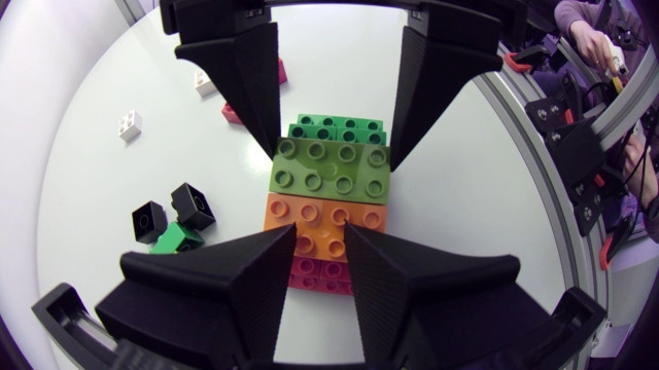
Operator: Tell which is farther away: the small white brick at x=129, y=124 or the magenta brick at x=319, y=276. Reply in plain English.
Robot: In terms of distance to the camera, between the small white brick at x=129, y=124 and the magenta brick at x=319, y=276 the larger belongs to the small white brick.
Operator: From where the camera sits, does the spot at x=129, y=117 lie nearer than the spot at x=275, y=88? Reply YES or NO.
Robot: NO
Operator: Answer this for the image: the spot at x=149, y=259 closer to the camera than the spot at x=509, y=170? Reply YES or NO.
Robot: YES
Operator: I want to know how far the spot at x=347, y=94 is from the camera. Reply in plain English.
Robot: Looking through the camera, the spot at x=347, y=94 is about 23.6 centimetres away.
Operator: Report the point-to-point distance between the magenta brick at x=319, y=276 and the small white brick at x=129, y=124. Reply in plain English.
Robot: A string stretched from the magenta brick at x=319, y=276 to the small white brick at x=129, y=124 would measure 29.6 centimetres.
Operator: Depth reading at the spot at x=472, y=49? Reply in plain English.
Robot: The distance between the lens and the spot at x=472, y=49 is 6.0 centimetres.
